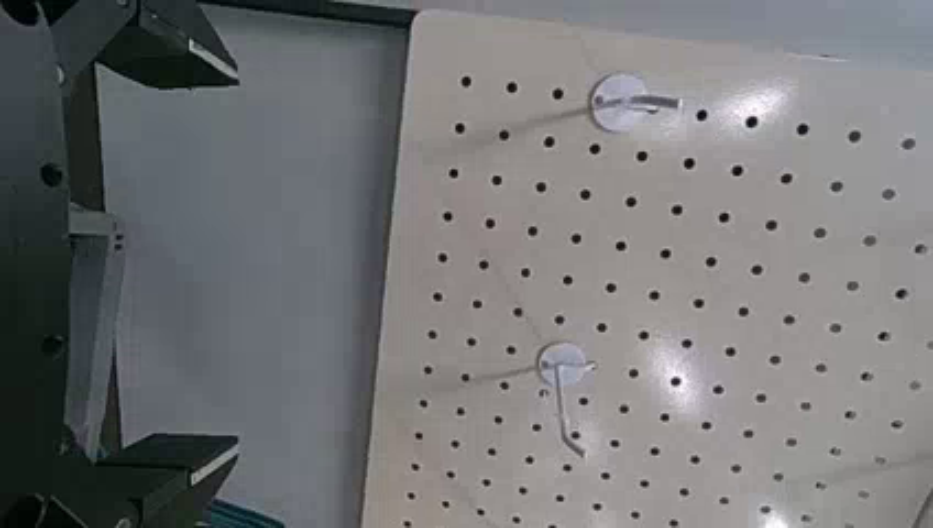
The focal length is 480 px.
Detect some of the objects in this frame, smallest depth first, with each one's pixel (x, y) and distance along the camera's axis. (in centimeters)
- white hook: [619, 102], 28.7 cm
- white pegboard: [632, 280], 31.5 cm

